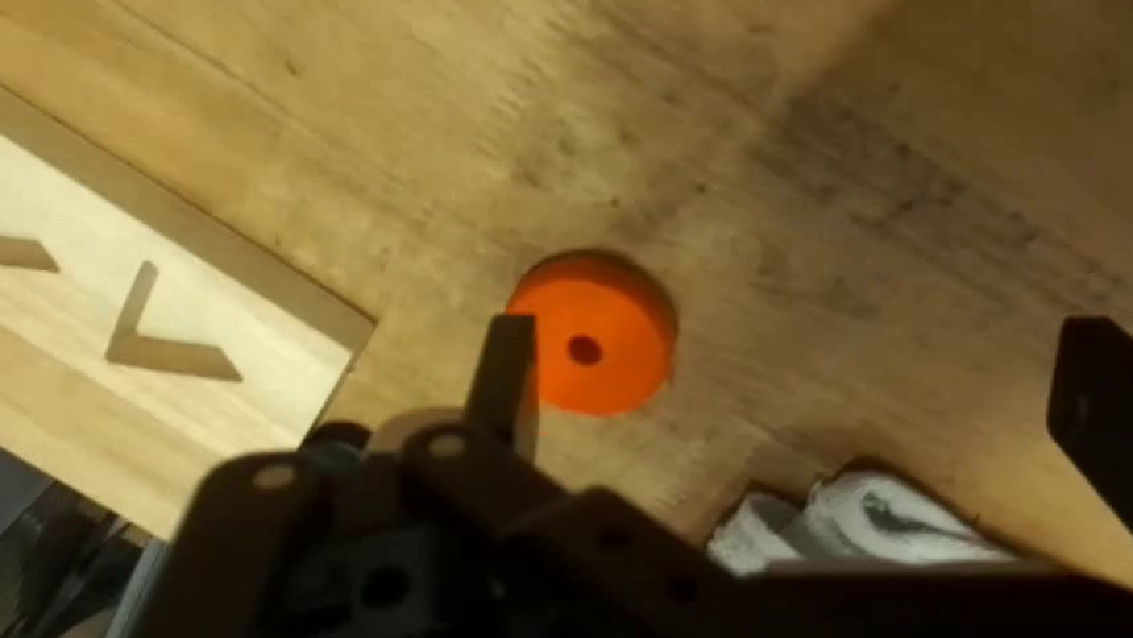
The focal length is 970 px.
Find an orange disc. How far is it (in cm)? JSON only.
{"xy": [597, 305], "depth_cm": 20.1}
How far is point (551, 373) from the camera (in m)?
0.210
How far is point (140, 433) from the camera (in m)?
0.261
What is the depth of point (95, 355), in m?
0.233
